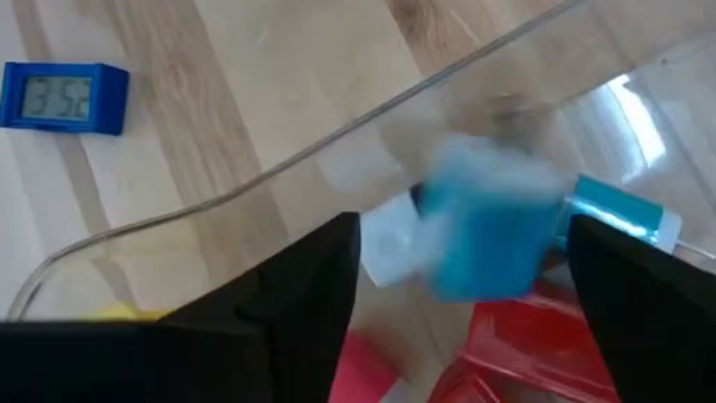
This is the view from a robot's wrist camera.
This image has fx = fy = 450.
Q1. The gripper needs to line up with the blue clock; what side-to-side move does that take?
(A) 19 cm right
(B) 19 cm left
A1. (B)

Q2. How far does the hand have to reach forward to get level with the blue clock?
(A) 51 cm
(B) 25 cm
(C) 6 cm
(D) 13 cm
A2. (D)

